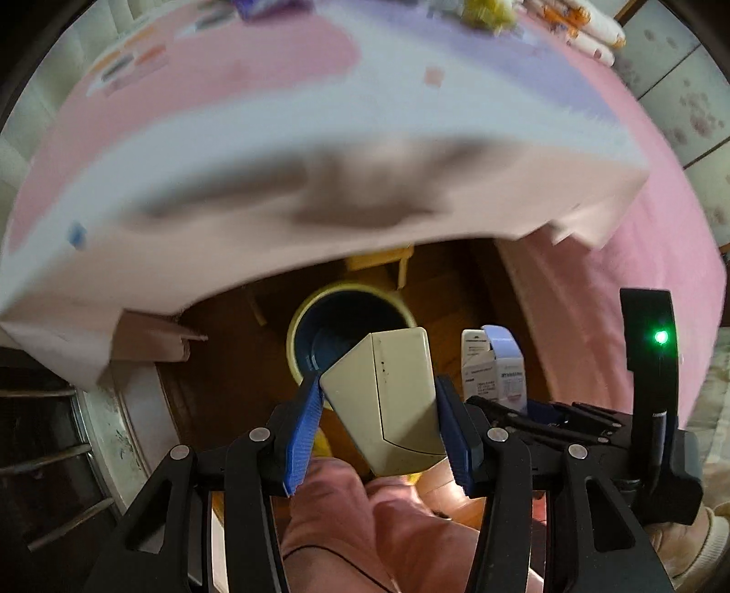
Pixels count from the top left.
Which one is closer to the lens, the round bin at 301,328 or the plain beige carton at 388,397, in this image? The plain beige carton is closer.
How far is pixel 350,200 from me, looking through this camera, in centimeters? Close to 13.6 centimeters.
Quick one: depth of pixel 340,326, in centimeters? 67.8 centimeters, roughly.
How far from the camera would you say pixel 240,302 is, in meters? About 0.663 meters from the camera.
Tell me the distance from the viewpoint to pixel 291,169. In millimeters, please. Looks like 103 millimeters.
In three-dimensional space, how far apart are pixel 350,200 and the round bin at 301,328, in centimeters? I get 41.8 centimeters.
